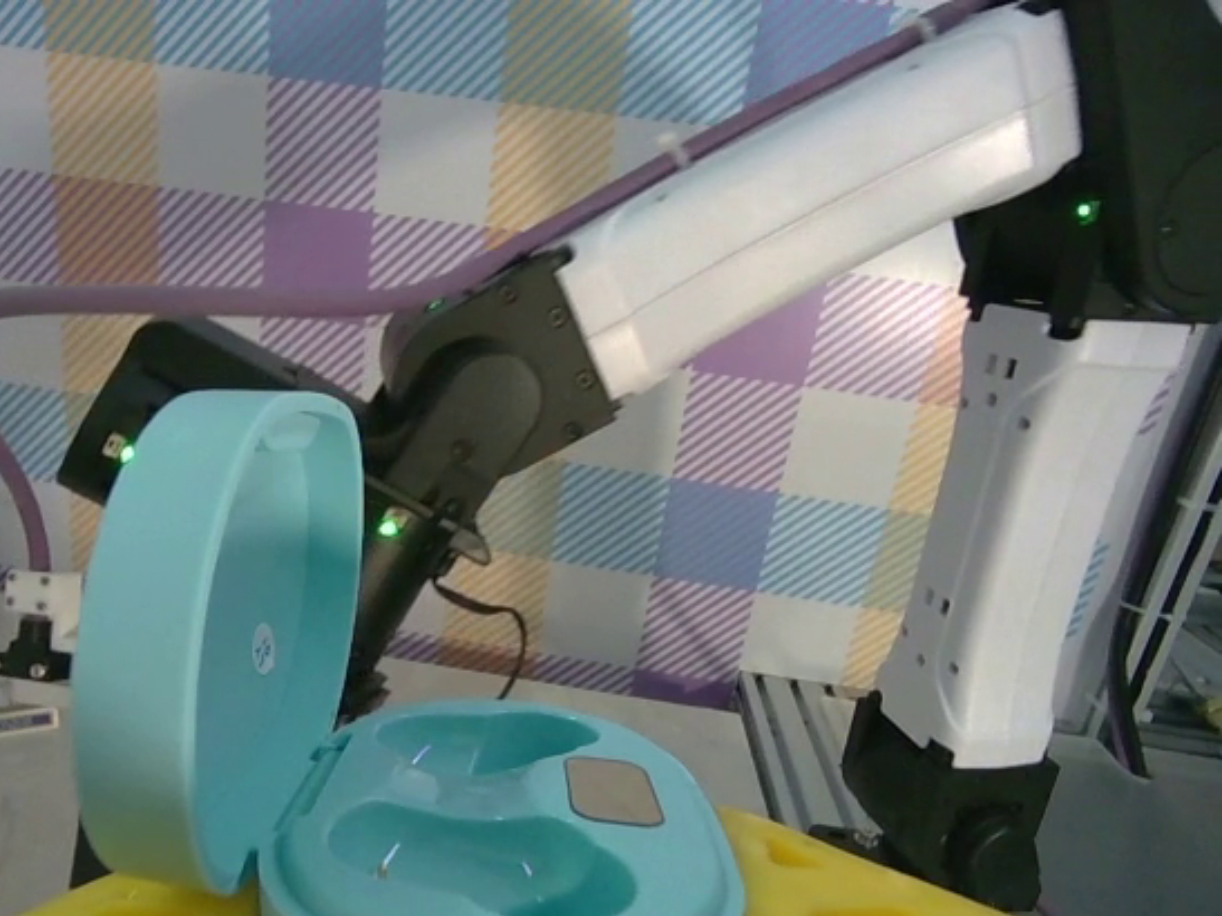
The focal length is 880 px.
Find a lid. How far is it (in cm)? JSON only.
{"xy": [275, 564], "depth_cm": 8.3}
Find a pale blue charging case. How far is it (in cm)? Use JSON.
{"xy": [499, 883], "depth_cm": 7.0}
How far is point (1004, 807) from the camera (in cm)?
38.9
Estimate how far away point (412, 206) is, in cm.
67.9
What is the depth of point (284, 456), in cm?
8.1
